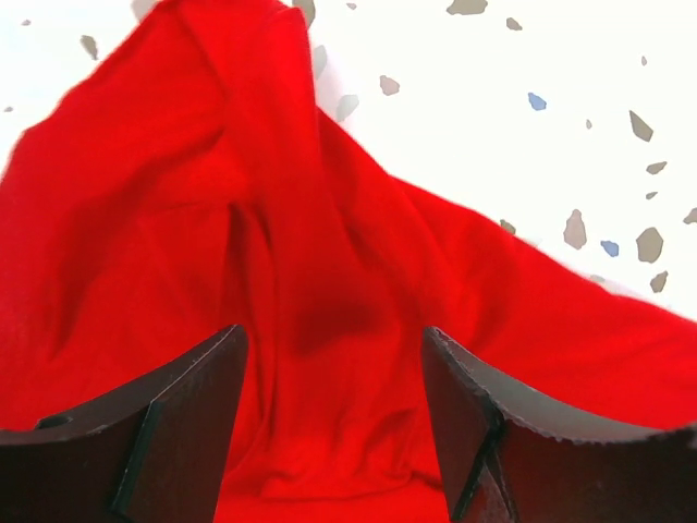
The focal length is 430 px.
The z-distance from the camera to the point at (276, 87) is 18 centimetres.
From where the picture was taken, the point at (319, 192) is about 20 centimetres away.
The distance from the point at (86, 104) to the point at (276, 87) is 9 centimetres.
